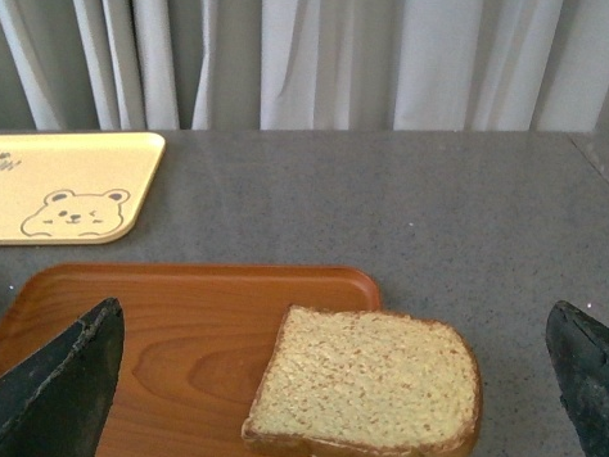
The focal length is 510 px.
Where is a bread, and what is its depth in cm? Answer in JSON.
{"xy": [365, 389], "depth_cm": 33.3}
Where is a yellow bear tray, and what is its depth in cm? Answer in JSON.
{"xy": [5, 188], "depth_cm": 59.5}
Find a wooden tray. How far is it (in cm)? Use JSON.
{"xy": [203, 322], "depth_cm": 41.7}
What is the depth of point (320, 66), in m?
0.64
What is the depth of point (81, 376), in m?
0.08
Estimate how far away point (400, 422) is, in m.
0.31
